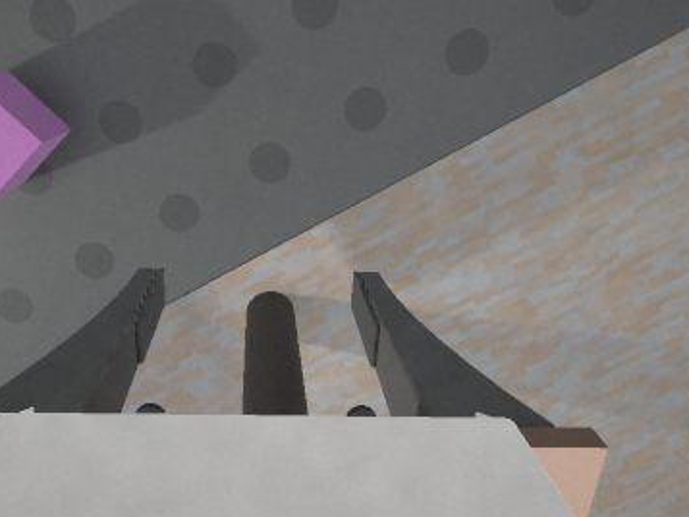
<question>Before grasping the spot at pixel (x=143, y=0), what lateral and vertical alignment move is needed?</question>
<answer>0.058 m left and 0.089 m up.</answer>
